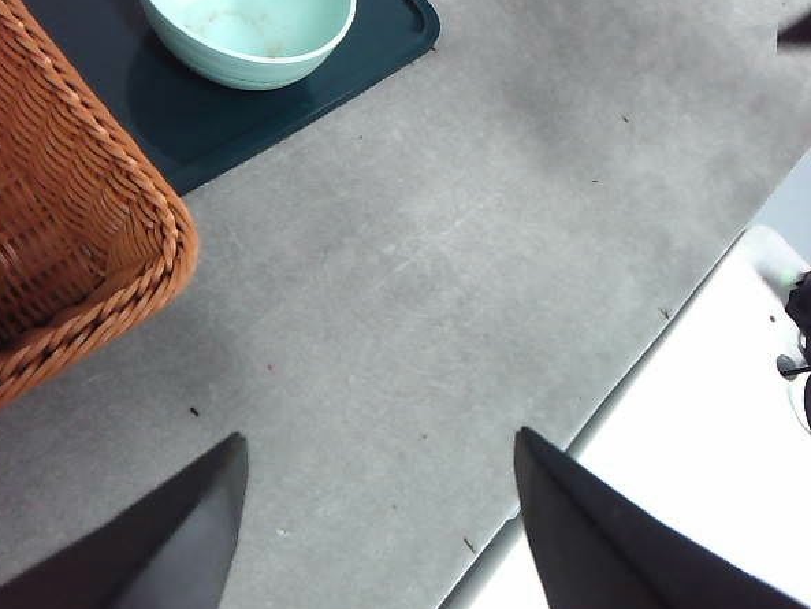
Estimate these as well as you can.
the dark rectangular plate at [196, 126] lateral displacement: 108 mm left
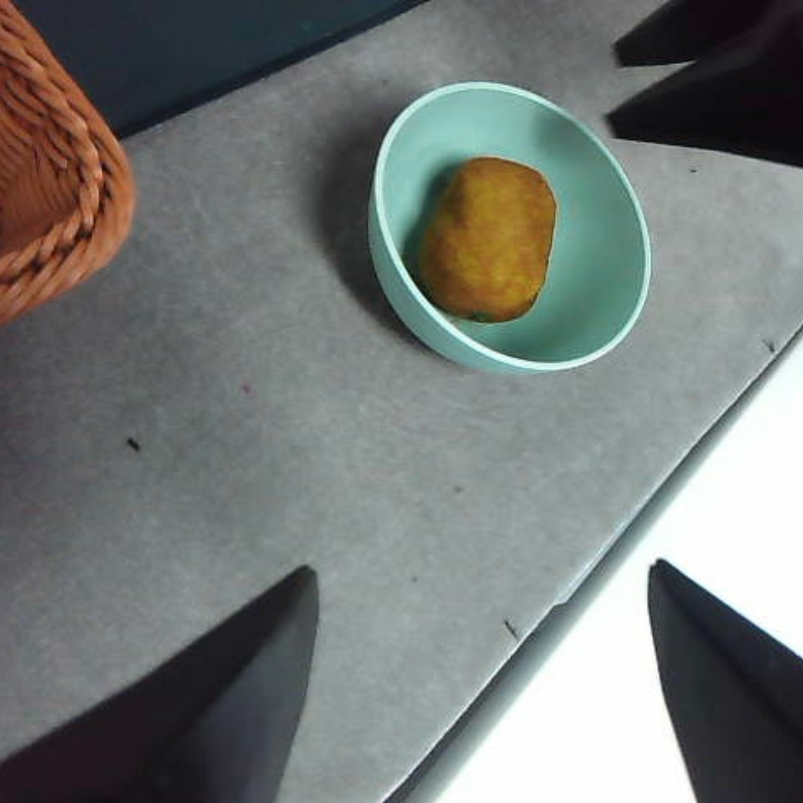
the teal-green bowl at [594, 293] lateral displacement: 46 mm right
